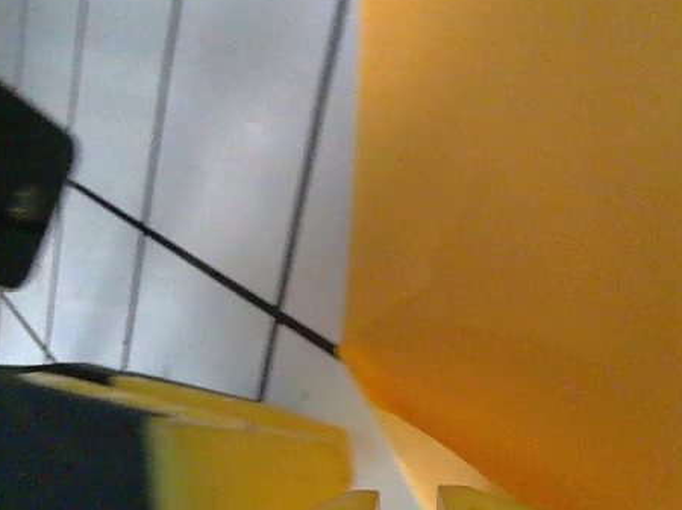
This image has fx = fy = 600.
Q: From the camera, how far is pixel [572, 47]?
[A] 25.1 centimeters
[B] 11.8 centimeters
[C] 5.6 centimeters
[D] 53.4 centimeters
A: B
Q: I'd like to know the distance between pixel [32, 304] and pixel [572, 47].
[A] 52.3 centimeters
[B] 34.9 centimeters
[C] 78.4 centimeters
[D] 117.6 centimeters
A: B
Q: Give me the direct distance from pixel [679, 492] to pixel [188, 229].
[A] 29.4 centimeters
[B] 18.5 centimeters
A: B
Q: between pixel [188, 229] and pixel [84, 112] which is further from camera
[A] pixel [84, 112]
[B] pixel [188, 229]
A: A
